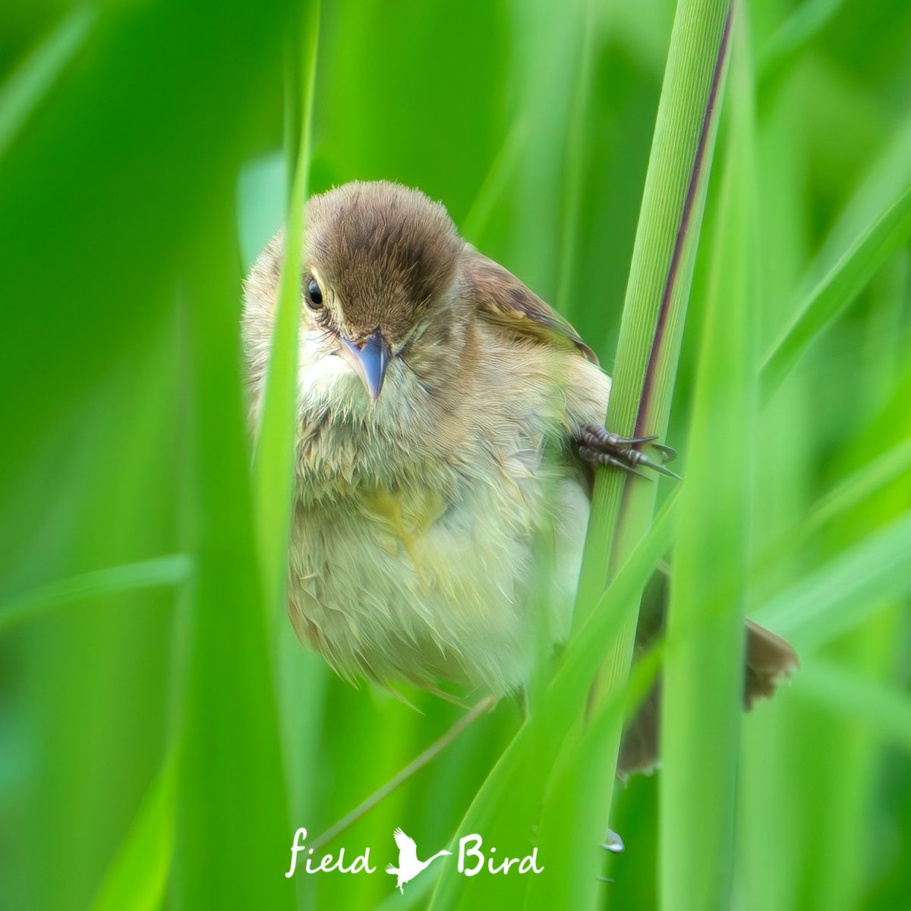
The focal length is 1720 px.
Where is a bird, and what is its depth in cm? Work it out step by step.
Location: (442, 455)
Edge pixels: (323, 195), (619, 769)
Span in pixels = sqrt((619 - 323)^2 + (769 - 195)^2) = 646 px
True span ≈ 10.5 cm
Depth = focal length * true span / span in pixels = 1720 * 10.5 / 646 = 28.0 cm
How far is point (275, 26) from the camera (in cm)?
17.2
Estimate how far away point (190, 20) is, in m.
0.173
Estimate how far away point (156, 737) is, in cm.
22.3
